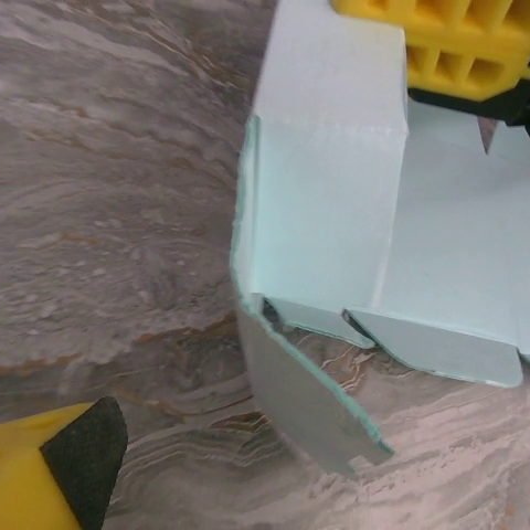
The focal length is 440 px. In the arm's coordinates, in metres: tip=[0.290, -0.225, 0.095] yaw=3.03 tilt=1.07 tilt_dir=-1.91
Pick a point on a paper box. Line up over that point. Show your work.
Paper box: at (406, 221)
Where the gripper would land: (246, 475)
Offset right in the picture ≈ 0.077 m
Offset up in the picture ≈ 0.135 m
Picture right, in the arm's axes = (cos(yaw), sin(yaw)) = (cos(3.03), sin(3.03)) = (-0.994, 0.111)
Picture up, in the arm's axes = (-sin(yaw), cos(yaw)) = (-0.111, -0.994)
Move = offset right × picture right + offset up × picture up = 0.077 × (-0.994, 0.111) + 0.135 × (-0.111, -0.994) = (-0.092, -0.126) m
Target = tip + move = (0.290, -0.225) + (-0.092, -0.126) = (0.198, -0.351) m
Length of the move = √((-0.092)² + (-0.126)²) = 0.156 m
Lined up before moving (within 0.02 m)? 0.156 ≥ 0.02, so no
